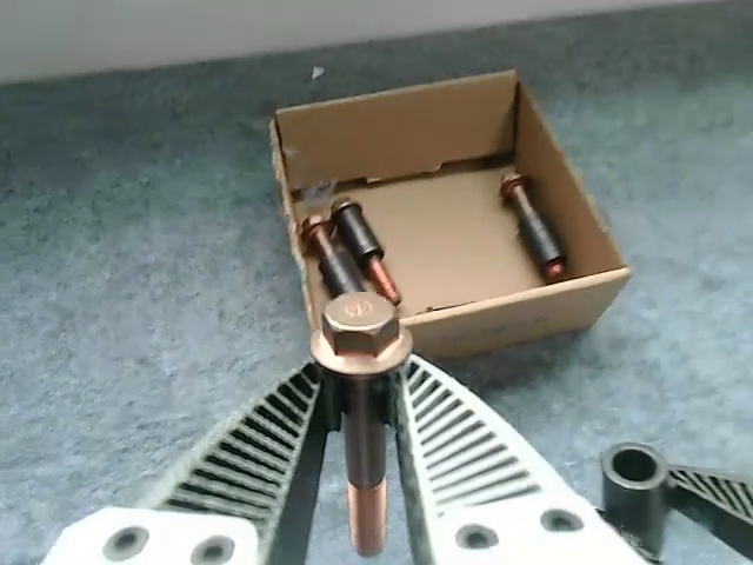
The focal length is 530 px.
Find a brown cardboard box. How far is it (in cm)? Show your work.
Position in the image: (421, 153)
Edges: (429, 85), (474, 352)
Size in the image = √((474 − 429)² + (352 − 85)²) = 271 px
True size ≈ 15.9 cm
Depth = focal length × true size ÷ size in the image = 530 × 15.9 ÷ 271 = 31.1 cm
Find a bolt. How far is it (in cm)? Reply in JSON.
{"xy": [354, 230], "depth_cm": 30.5}
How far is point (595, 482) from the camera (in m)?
0.251
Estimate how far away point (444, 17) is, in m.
0.427
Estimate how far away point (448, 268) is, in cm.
31.1
